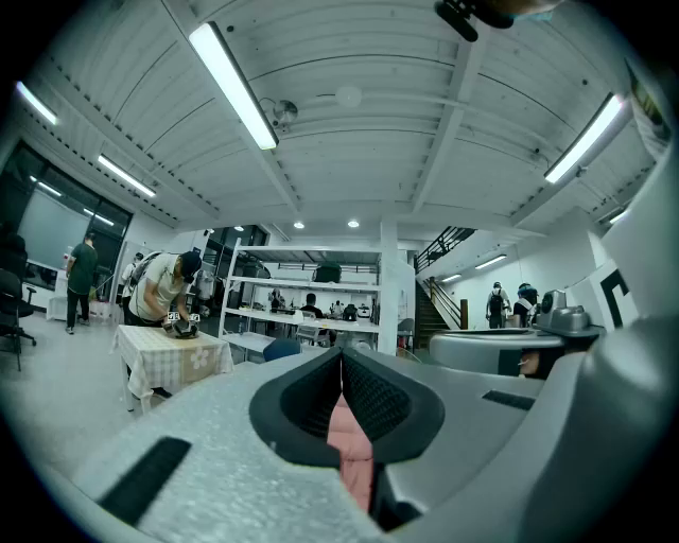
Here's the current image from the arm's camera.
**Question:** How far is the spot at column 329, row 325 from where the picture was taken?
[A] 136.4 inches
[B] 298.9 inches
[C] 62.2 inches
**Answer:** [C] 62.2 inches

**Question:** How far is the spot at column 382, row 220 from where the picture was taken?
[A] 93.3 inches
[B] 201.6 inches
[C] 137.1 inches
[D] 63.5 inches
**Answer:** [A] 93.3 inches

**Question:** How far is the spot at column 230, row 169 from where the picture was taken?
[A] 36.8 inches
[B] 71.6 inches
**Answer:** [B] 71.6 inches

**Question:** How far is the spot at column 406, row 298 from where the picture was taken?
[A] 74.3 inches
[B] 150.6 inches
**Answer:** [B] 150.6 inches

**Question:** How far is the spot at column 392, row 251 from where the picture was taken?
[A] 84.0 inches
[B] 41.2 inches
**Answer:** [A] 84.0 inches

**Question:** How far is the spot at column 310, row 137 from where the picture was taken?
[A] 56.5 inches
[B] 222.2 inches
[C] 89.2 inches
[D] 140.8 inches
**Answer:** [A] 56.5 inches

